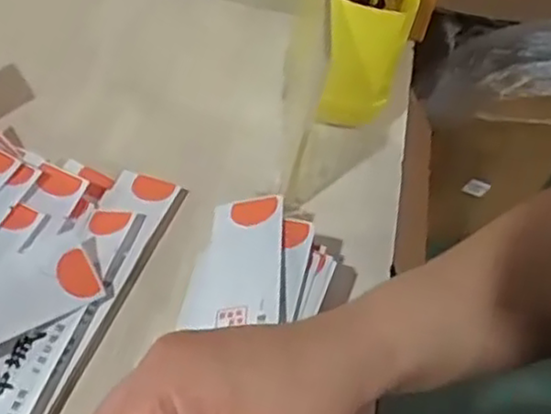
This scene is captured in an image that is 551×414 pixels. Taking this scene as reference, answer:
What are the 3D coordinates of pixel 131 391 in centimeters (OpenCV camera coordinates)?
(-5.5, 7.1, 27.2)

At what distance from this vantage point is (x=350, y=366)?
27.8cm

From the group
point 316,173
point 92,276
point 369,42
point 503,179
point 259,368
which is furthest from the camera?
point 503,179

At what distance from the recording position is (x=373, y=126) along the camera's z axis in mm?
569

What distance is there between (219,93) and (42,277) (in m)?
0.231

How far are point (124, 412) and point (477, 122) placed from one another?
2.743 feet

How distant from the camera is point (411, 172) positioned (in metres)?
1.029

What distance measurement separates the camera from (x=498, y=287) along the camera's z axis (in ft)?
1.045

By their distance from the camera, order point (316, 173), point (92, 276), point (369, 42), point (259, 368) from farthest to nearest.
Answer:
point (316, 173) > point (369, 42) > point (92, 276) > point (259, 368)

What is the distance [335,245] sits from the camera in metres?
0.501

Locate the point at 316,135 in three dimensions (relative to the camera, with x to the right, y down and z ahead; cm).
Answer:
(3.3, -5.8, 56.2)

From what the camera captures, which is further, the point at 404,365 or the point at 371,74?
the point at 371,74

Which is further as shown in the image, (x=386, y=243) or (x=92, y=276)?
(x=386, y=243)

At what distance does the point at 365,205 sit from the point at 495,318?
0.710 ft

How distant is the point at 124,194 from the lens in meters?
0.501

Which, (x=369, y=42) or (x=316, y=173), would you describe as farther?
(x=316, y=173)

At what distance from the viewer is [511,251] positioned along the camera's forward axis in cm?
33.5

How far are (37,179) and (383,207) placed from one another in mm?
244

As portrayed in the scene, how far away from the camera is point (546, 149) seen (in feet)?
3.500

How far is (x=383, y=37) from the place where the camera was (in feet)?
1.588

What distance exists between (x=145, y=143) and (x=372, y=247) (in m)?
0.198

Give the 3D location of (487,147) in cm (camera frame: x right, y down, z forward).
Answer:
(31.7, -8.8, 104.3)

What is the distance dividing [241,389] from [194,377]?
0.060 ft
